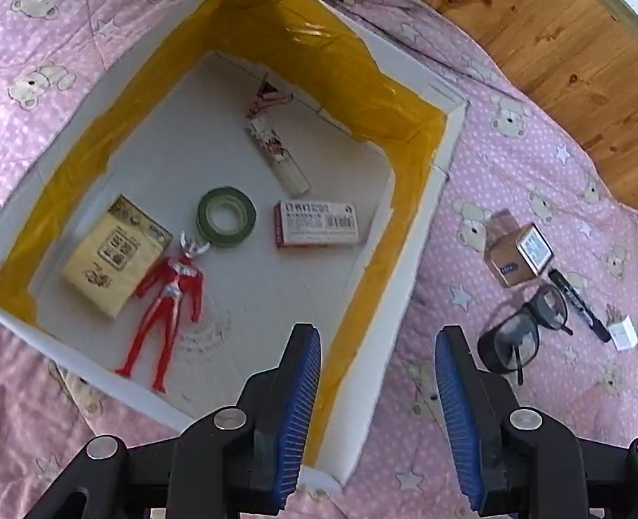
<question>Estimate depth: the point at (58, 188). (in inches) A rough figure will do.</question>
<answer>9 inches.</answer>
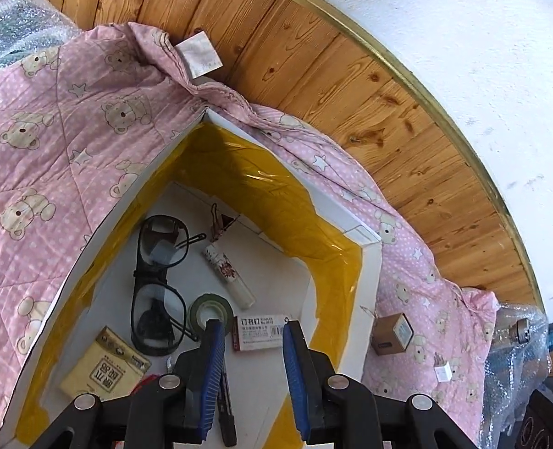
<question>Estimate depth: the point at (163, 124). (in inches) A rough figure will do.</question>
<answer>14 inches.</answer>
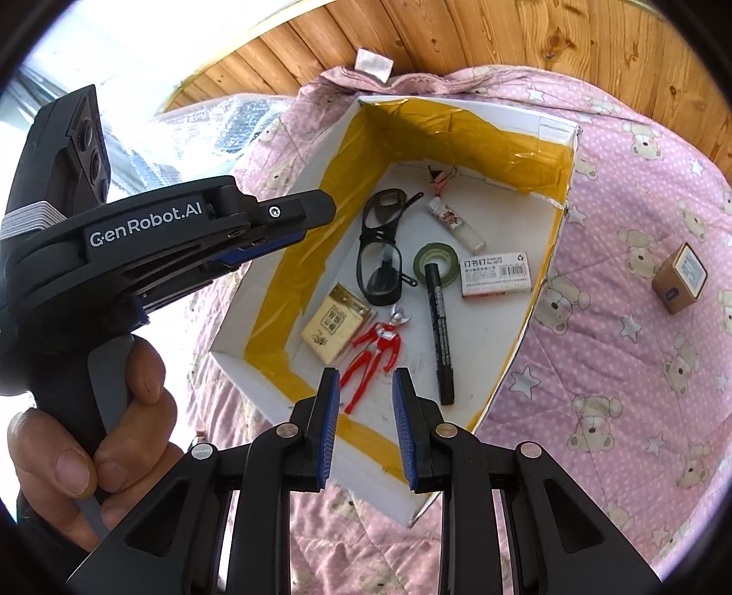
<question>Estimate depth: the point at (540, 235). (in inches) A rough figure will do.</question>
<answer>9 inches.</answer>
